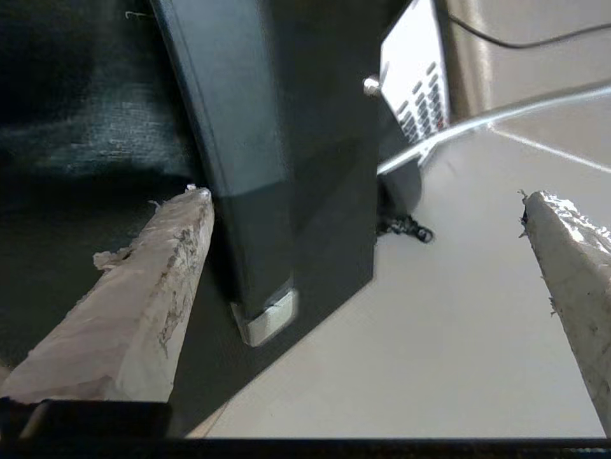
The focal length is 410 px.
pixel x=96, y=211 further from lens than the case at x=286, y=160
No

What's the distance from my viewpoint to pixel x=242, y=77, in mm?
Around 126 mm

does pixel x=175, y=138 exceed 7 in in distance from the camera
No

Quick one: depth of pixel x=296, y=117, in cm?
Around 14.8 cm

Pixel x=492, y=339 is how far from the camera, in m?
Around 0.398 m

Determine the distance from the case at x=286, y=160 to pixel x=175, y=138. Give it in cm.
Around 4.2 cm

